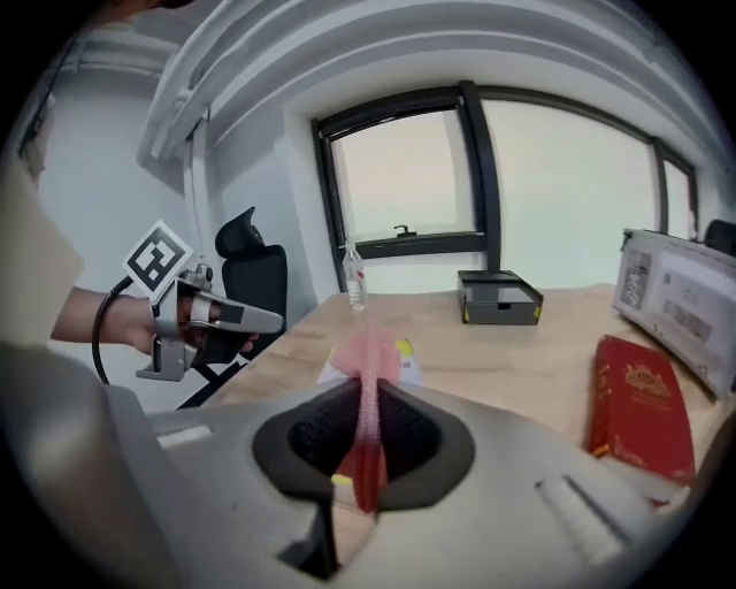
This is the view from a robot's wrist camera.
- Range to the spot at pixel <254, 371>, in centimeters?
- The spot at pixel <254, 371> sits 35.1 cm from the camera.
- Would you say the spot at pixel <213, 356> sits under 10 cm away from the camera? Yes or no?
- no
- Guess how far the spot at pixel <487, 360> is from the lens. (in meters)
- The spot at pixel <487, 360> has a depth from the camera of 0.284 m.
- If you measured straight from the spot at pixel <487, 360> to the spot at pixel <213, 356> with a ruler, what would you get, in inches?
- The distance of the spot at pixel <487, 360> from the spot at pixel <213, 356> is about 17.2 in.
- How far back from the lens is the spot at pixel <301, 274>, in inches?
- Relative to the camera, the spot at pixel <301, 274> sits at a depth of 35.6 in.
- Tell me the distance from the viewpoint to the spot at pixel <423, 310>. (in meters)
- The spot at pixel <423, 310> is at a depth of 0.525 m.
